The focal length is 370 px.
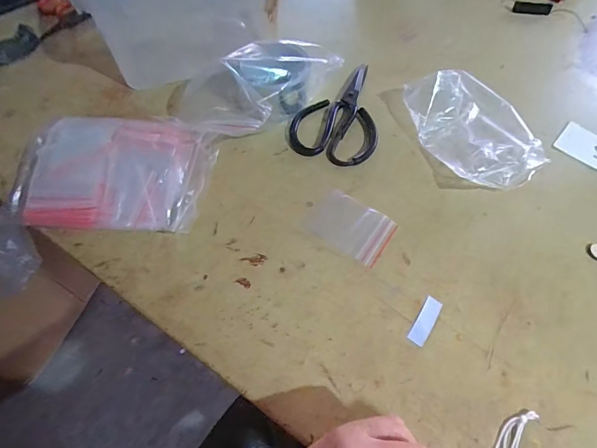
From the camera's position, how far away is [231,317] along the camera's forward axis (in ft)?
1.120

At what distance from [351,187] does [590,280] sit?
25.8 cm

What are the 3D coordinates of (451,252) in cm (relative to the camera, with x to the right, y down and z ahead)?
(15.7, 2.9, 37.9)

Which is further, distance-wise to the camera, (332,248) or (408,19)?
(408,19)

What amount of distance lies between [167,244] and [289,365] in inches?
6.73

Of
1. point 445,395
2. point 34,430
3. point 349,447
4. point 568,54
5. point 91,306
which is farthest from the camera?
point 91,306

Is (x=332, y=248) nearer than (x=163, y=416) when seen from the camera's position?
Yes

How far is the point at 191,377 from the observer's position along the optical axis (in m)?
1.025

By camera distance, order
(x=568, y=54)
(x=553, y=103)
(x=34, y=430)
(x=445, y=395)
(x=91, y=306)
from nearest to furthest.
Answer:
(x=445, y=395) < (x=553, y=103) < (x=568, y=54) < (x=34, y=430) < (x=91, y=306)

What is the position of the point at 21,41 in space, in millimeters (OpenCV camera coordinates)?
(-362, -239, 508)

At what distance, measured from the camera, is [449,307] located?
348mm

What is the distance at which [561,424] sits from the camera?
11.75 inches

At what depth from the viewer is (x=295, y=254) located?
37.7 centimetres

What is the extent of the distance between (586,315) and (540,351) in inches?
2.51

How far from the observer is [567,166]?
439 millimetres

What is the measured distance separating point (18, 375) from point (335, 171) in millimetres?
1048

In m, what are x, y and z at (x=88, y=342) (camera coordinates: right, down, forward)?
(-0.571, 0.324, 1.051)

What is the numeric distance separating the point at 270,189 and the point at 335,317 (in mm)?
159

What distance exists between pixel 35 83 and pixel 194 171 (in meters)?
0.286

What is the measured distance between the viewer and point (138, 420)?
0.958 m

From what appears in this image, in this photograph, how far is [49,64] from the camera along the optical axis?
20.00 inches

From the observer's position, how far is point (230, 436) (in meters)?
0.507

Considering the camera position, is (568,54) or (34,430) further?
(34,430)
